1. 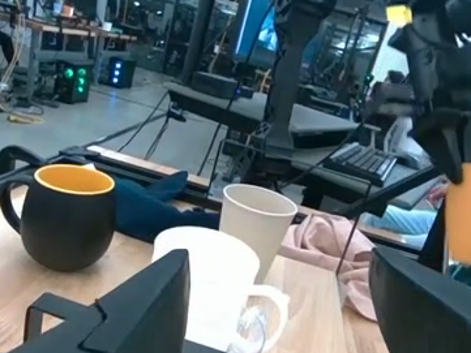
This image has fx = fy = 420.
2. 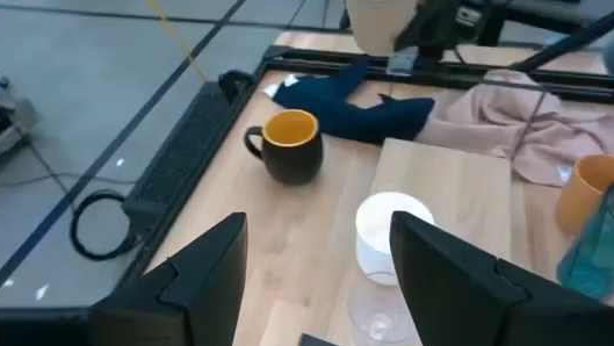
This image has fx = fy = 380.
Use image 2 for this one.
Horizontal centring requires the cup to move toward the left.
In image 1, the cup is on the left.
